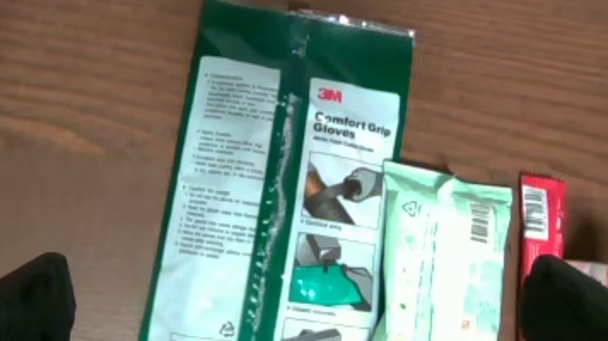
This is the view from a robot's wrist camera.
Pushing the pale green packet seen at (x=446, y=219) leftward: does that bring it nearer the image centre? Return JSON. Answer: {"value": "yes"}
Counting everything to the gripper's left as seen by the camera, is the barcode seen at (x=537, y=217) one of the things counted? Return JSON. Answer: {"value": "no"}
